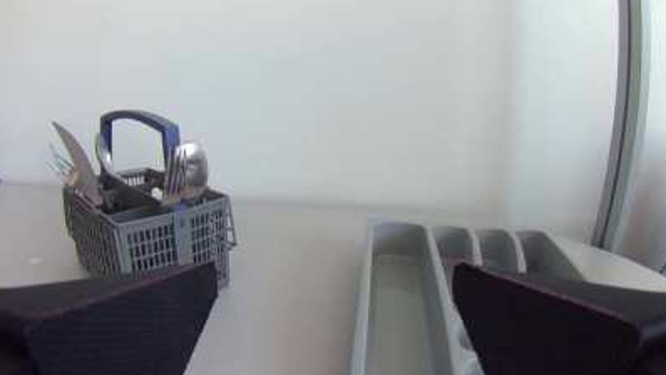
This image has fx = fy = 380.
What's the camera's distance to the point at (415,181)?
Approximately 816 mm.
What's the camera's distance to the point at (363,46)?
Approximately 738 mm.
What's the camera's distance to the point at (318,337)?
Approximately 375 mm.
